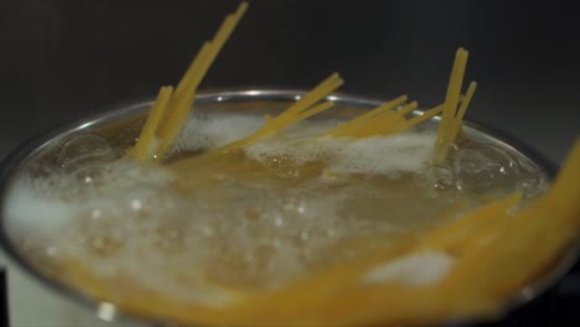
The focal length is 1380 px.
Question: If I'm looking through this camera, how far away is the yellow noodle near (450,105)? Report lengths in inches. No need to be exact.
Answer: Estimated at 18 in.

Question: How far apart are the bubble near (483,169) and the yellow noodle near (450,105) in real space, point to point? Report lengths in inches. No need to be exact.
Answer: Straight line: 1 in.

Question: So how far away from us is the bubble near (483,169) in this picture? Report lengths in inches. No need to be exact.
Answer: The depth is 18 in.

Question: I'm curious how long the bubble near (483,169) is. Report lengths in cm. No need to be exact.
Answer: around 2 cm

